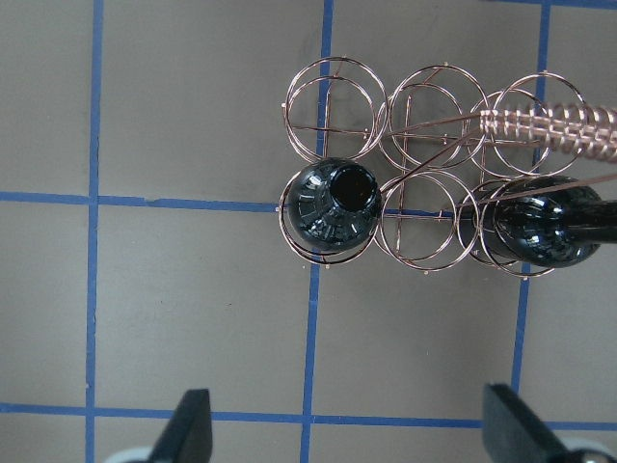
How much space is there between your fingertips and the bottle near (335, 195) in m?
0.109

